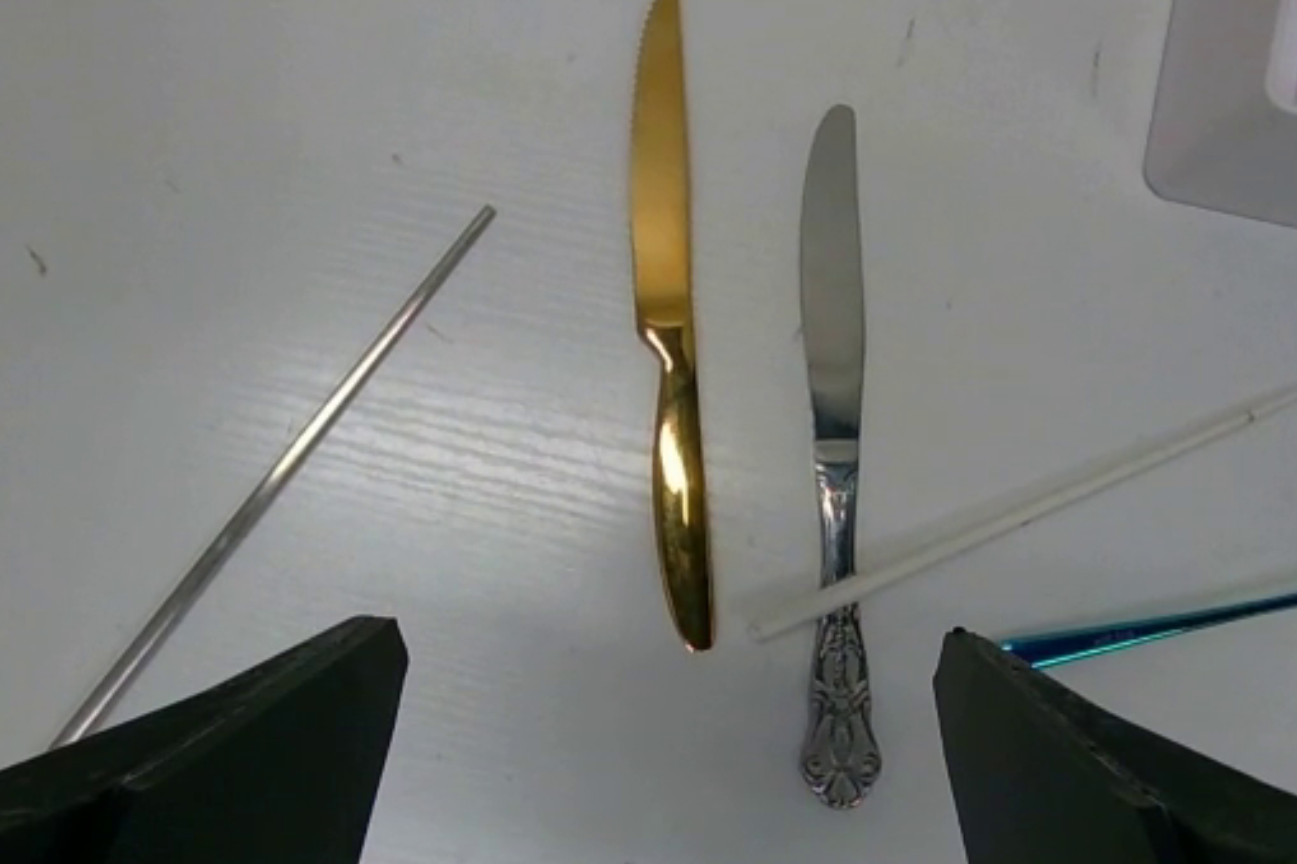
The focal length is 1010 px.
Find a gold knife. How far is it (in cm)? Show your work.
Location: (661, 177)
Opposite edges: (650, 10), (684, 641)
Apparent size = √((684 - 650)² + (641 - 10)²) = 632 px
Real size ≈ 20.4 cm
Distance = focal length × real size / apparent size = 1010 × 20.4 / 632 = 32.6 cm
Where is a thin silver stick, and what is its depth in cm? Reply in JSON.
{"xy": [286, 465], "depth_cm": 31.8}
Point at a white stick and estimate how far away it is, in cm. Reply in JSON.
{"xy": [1142, 457], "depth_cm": 33.3}
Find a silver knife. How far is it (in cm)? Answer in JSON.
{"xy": [842, 763], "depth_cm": 32.7}
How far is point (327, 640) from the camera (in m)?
0.131
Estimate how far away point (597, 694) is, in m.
0.325
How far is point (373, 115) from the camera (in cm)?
31.8
